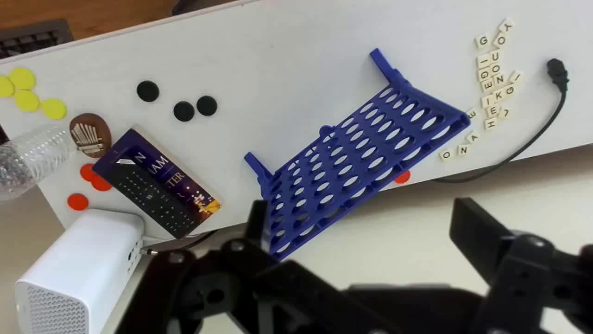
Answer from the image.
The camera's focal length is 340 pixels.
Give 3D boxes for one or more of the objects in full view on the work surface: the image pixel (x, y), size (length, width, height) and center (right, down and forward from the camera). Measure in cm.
brown oval object: [91, 134]; [6.7, 4.8, 2.6]; [-32.0, -5.1, 54.0] cm
dark blue book: [135, 147]; [18.8, 10.2, 5.4]; [-22.3, 2.9, 56.6] cm

